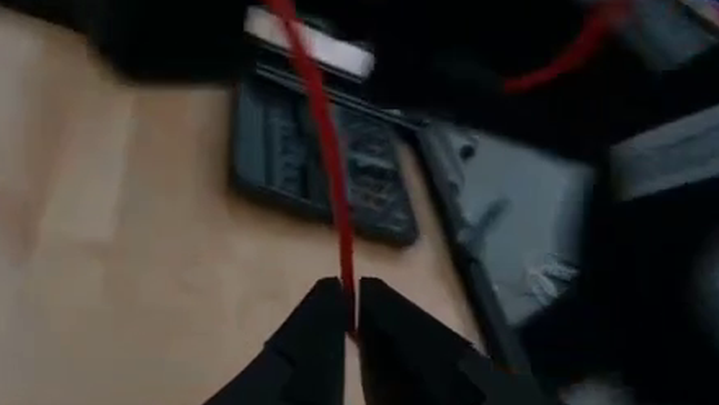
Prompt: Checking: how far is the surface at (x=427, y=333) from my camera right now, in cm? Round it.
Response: I'd estimate 8 cm.

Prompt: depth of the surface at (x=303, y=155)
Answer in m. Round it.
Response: Approximately 0.47 m.

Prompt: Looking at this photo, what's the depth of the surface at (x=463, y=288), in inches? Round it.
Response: 19 in, roughly.

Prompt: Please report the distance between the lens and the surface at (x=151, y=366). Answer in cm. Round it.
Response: It's 28 cm away.

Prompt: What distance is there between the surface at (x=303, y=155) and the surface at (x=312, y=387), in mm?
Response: The distance is about 418 mm.

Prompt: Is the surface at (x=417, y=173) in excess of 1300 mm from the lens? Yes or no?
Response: No

